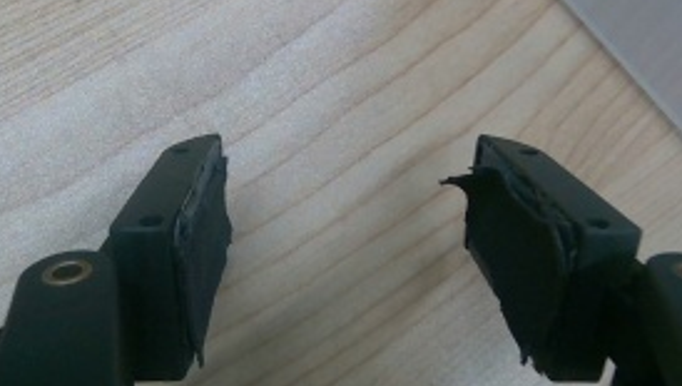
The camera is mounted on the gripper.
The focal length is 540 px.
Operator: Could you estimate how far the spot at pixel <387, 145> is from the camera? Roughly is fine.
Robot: 12 centimetres
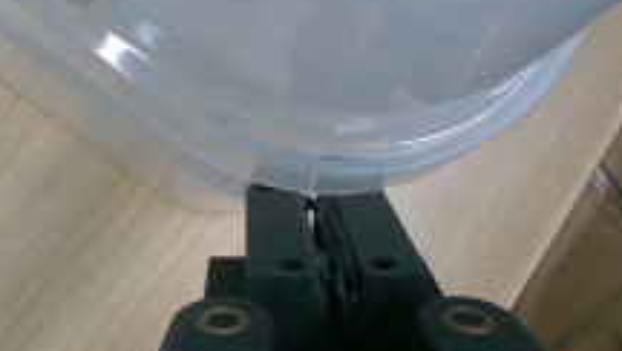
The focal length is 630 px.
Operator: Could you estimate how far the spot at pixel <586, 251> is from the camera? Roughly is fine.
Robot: 29 centimetres
